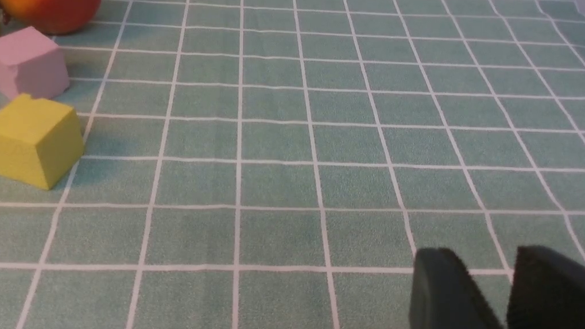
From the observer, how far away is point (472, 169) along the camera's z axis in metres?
0.334

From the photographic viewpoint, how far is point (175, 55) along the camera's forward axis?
39.5 centimetres

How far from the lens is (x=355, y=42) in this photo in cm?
43.2

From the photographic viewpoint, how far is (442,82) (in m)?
0.402

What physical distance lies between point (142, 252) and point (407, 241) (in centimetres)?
14.1

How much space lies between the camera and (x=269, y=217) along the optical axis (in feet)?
0.951

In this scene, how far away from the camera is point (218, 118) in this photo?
34.7 centimetres

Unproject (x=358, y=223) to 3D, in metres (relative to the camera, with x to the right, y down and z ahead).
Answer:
(0.037, 0.033, 0.292)

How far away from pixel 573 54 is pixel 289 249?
325 millimetres

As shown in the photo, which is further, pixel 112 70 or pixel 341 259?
pixel 112 70

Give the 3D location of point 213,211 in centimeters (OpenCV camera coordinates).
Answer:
(-4.4, 2.6, 28.9)

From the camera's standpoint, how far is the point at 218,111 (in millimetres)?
353

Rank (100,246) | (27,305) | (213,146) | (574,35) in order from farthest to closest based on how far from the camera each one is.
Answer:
(574,35) > (213,146) > (100,246) > (27,305)

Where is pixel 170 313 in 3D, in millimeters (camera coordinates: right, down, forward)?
(-57, 70, 243)

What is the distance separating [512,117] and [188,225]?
24.2cm

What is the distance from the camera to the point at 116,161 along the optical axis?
1.015ft

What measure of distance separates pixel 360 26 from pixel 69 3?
23.4cm

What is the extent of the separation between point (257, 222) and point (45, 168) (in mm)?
118

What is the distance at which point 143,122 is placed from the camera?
33.7 cm

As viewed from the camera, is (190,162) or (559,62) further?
(559,62)

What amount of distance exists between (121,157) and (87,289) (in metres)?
0.091

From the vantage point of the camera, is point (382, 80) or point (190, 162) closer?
point (190, 162)

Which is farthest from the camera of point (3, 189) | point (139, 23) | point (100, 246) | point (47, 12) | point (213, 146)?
point (139, 23)
